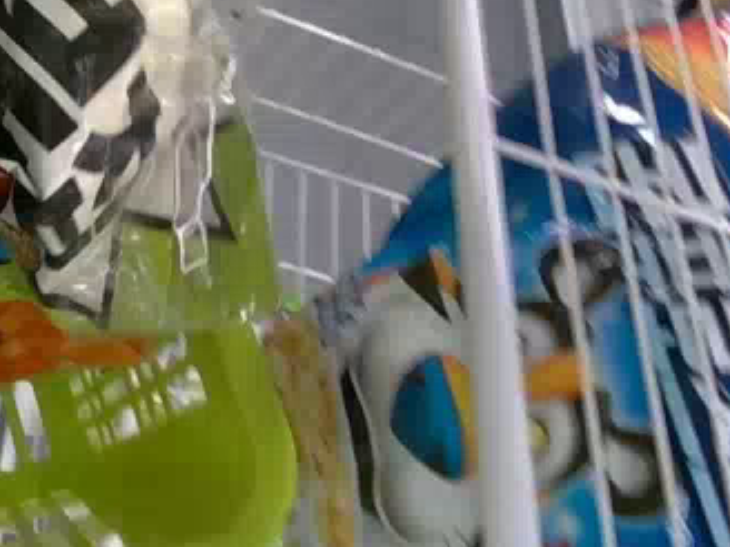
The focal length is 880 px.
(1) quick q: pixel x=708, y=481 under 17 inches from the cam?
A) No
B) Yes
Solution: B
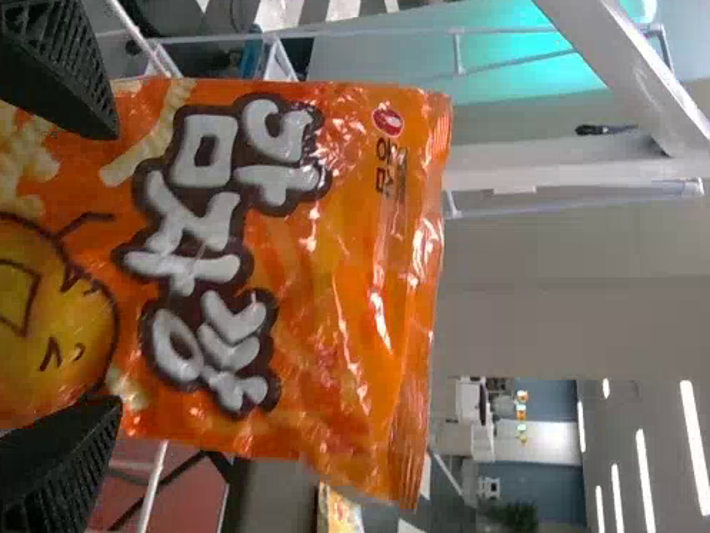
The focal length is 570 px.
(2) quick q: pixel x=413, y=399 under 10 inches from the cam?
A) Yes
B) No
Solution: A
